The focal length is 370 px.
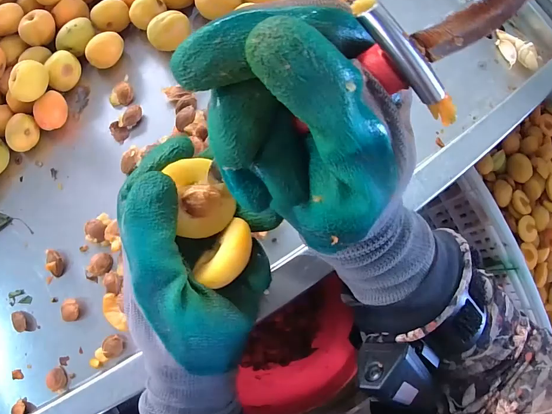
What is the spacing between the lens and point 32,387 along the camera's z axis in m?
0.261

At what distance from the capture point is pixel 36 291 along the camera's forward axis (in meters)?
0.285

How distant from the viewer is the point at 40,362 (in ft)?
0.881

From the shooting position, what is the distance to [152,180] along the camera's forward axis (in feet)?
0.592

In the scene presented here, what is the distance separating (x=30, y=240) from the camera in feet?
0.970

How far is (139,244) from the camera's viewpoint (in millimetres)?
169

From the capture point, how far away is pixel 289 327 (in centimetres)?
59.9
